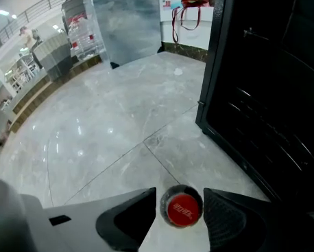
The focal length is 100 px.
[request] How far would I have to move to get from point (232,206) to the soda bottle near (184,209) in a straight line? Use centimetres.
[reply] 5.3 centimetres.
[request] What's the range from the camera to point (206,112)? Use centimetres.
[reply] 22.9 centimetres.
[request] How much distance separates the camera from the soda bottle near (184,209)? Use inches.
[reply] 3.3 inches.
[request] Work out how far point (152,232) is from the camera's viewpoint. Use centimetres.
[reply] 16.2 centimetres.
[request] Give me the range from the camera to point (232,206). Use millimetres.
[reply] 48 millimetres.
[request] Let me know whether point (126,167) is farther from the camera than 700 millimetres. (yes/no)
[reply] No.
